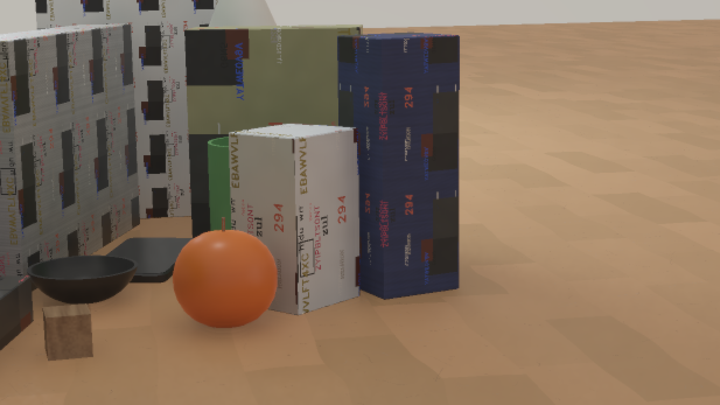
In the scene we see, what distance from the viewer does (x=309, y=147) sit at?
37.69 inches

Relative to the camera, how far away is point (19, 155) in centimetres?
102.0

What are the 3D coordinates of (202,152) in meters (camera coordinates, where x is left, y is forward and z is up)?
(0.145, 1.213, 0.046)

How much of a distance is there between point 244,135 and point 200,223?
0.879ft

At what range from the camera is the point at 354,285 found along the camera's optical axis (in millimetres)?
1014

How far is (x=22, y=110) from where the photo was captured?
1.026 metres

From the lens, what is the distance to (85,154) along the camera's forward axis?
3.831 ft

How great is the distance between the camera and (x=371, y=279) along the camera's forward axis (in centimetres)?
102.4

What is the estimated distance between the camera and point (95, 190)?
3.913 ft

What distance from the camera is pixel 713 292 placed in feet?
3.355

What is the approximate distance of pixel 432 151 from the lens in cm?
101.1

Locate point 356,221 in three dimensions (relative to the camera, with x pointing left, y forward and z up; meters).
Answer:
(0.003, 1.008, -0.014)

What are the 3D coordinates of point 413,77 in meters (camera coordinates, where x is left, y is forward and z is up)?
(-0.040, 0.993, 0.094)
